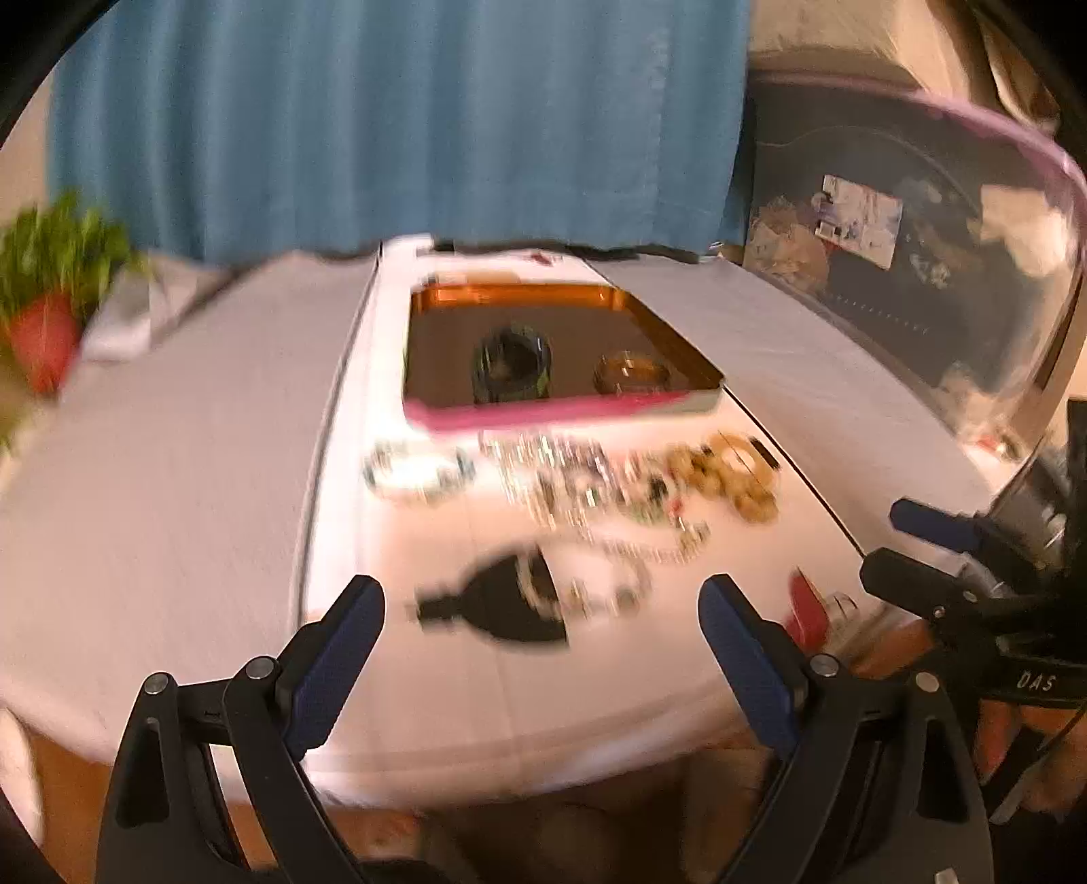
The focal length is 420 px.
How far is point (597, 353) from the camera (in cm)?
36.8
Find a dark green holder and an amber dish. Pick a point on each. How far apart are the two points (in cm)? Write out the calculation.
Dark green holder: at (511, 364), depth: about 30.5 cm
Amber dish: at (632, 372), depth: about 33.2 cm
Offset in the image plane: about 9.7 cm
Depth offset = 33.2 - 30.5 = 2.7 cm
Total distance = sqrt(offset in the image plane^2 + depth offset^2) = sqrt(9.7^2 + 2.7^2) = 10.1 cm
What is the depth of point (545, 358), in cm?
28.8
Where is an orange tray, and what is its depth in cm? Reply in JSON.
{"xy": [435, 300], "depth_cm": 43.2}
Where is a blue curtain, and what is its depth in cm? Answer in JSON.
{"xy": [395, 116], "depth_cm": 43.7}
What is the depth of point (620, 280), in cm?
54.8
